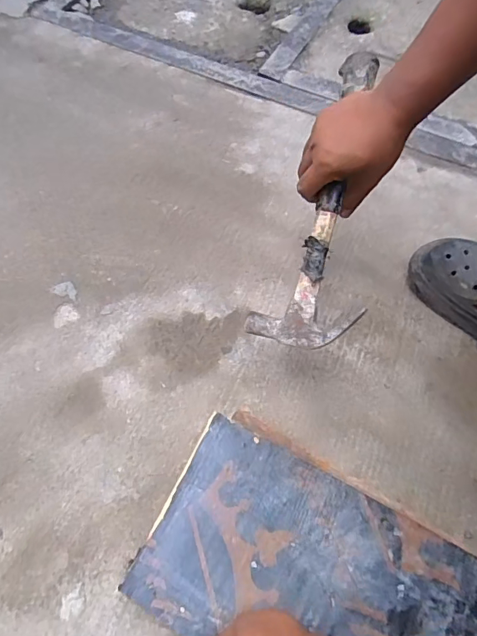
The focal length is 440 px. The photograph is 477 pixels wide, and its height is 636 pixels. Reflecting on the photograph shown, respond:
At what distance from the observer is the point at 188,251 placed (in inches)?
26.85

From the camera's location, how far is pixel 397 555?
1.549ft

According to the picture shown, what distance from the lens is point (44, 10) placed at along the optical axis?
93.7cm

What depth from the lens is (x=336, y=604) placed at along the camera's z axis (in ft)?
1.474

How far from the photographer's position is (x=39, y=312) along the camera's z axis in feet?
2.023

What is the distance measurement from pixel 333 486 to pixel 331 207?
309 mm

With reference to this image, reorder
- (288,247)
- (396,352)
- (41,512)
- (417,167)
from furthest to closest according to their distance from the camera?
1. (417,167)
2. (288,247)
3. (396,352)
4. (41,512)

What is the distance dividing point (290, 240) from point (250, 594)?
470 millimetres

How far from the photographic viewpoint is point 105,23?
3.126ft

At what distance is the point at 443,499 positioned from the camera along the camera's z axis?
54.8 centimetres

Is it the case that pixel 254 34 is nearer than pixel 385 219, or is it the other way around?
pixel 385 219

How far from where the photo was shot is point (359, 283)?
0.664m

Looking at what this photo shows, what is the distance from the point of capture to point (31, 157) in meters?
0.754

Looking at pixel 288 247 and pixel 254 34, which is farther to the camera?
pixel 254 34

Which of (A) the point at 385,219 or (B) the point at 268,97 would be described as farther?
(B) the point at 268,97

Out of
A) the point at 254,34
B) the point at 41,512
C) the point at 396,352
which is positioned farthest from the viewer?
the point at 254,34

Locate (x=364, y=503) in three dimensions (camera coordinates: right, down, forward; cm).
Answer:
(13.1, 19.5, 48.8)

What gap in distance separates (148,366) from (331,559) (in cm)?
30.8

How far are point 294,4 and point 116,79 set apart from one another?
486 mm

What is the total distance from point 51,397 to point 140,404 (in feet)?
0.391

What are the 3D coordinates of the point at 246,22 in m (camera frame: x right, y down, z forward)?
(0.018, -0.697, 0.984)

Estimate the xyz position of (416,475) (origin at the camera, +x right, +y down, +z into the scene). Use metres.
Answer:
(0.212, 0.188, 0.556)

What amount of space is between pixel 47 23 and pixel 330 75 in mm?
643
